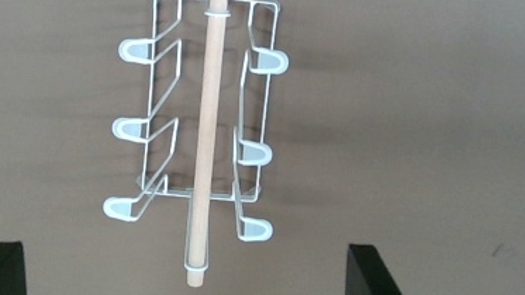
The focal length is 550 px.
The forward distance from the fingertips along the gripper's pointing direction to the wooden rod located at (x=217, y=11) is 10.3in.
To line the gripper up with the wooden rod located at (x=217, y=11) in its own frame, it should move 0.3in right and 3.3in up.
